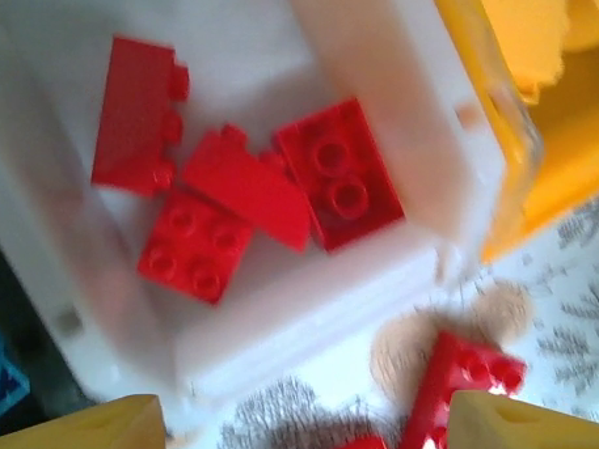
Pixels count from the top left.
[request] Estimate the camera's range to the point at <199, 262>.
[reply] 17.7 centimeters
[request] Now find how far the point at <435, 390> is from the point at <582, 270>.
[reply] 8.9 centimeters
[request] How far into the scene is the point at <501, 249>, counting from the camera?
[reply] 17.9 centimeters
[request] What is the depth value of the point at <395, 42>?
[reply] 13.8 centimeters
[request] Camera distance of the point at <532, 189>?
[reply] 17.1 centimeters
[request] Any idea how far the point at <526, 203> is from the point at <501, 249>?
[reply] 1.9 centimeters
[request] How far is the point at <532, 189> located from the point at <395, 42>?
[reply] 7.2 centimeters
